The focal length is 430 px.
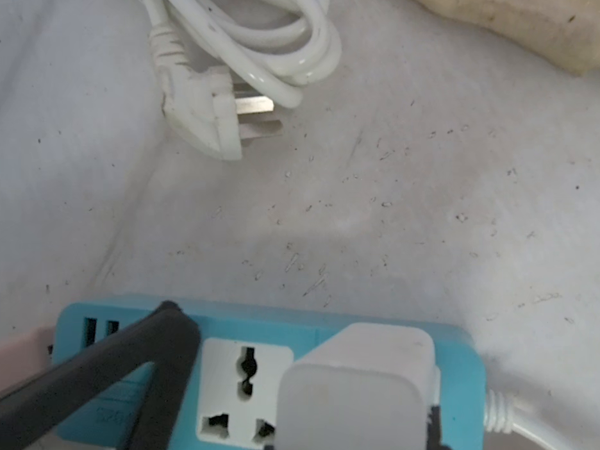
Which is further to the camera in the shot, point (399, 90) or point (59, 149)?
point (59, 149)

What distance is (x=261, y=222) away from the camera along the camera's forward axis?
0.19 metres

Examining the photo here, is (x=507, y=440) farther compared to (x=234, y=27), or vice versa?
(x=234, y=27)

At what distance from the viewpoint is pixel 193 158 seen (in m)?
0.20

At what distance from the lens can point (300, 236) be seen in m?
0.18

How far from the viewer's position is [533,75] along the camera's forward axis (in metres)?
0.16

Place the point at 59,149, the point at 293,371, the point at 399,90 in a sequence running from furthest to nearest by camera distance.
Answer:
the point at 59,149 → the point at 399,90 → the point at 293,371

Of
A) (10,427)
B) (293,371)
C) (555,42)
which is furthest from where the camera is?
(555,42)

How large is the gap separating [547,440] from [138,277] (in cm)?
17.7

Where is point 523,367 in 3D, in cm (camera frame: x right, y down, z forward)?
(8.5, 5.1, 15.6)

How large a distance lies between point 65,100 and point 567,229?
0.756 feet

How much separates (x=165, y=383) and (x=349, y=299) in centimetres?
7.4

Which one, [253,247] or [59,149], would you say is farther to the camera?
[59,149]

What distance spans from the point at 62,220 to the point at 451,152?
180 millimetres

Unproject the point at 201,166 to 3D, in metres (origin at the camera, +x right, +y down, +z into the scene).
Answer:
(-0.043, -0.024, 0.198)

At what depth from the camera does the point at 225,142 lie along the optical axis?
166 millimetres

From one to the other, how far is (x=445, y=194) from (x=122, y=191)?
0.474 feet

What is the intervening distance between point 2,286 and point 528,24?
0.834 feet

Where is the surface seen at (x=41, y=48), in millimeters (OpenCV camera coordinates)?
(-126, -81, 226)

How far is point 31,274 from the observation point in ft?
0.71

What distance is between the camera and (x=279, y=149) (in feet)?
0.62

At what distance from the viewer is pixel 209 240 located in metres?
0.19

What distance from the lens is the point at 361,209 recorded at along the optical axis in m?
0.18
